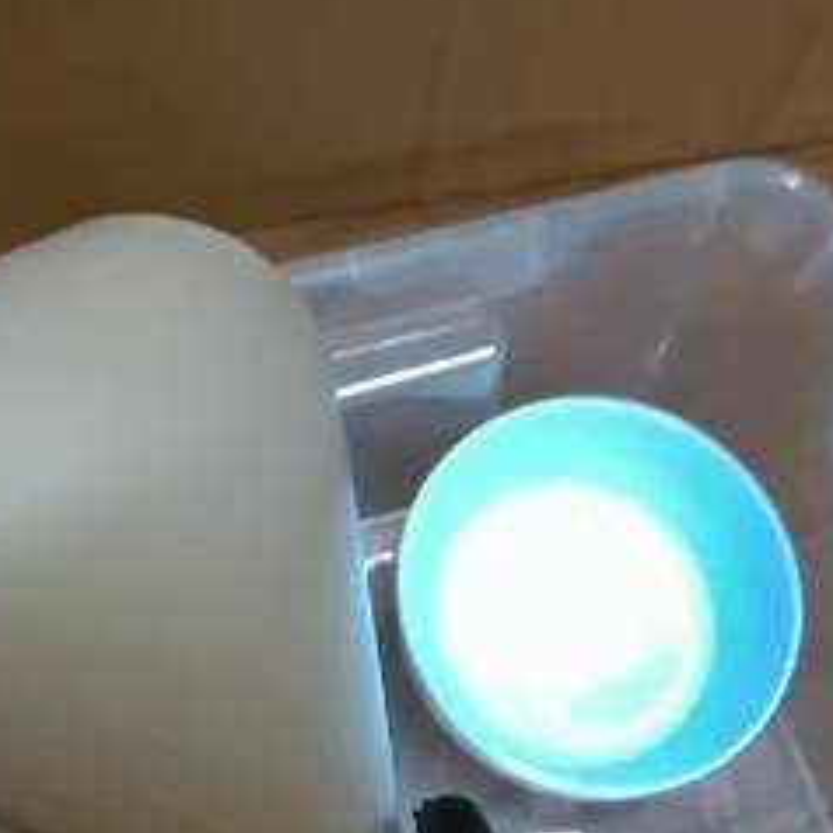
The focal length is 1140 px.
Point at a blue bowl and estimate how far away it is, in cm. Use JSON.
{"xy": [593, 568], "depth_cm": 36.6}
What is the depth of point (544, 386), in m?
0.35
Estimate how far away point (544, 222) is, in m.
0.30
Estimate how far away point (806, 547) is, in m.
0.37
